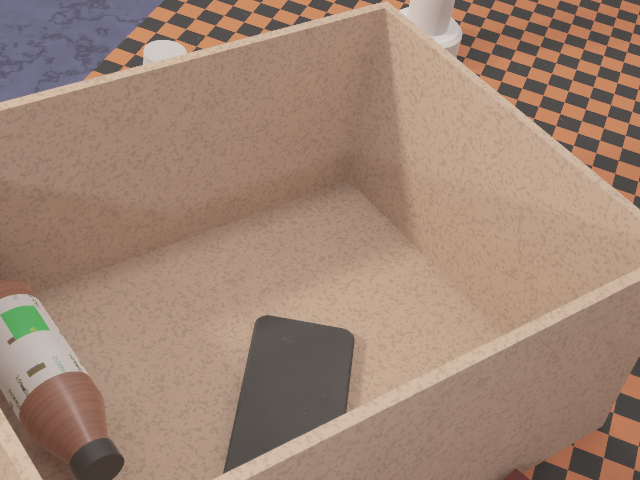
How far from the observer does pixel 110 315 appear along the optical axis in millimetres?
764

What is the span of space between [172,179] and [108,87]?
0.359 feet

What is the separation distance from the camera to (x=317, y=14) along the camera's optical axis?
1100 millimetres

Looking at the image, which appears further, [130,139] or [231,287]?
[231,287]

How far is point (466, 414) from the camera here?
592mm

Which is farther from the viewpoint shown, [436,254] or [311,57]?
[436,254]

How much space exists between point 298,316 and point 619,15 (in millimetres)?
606

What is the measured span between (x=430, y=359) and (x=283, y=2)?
48.1 centimetres

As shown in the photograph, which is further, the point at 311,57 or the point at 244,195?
the point at 244,195

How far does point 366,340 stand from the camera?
781 mm

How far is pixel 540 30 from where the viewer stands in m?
1.139

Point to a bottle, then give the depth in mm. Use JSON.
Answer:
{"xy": [52, 387], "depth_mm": 651}

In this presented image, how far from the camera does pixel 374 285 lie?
0.823 m

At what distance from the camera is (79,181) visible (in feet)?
2.376

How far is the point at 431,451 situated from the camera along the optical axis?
59.6 centimetres

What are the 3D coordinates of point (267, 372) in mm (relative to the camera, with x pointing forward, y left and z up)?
(736, 36, -90)

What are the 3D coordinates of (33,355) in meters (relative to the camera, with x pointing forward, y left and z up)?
(0.666, 0.176, -0.071)
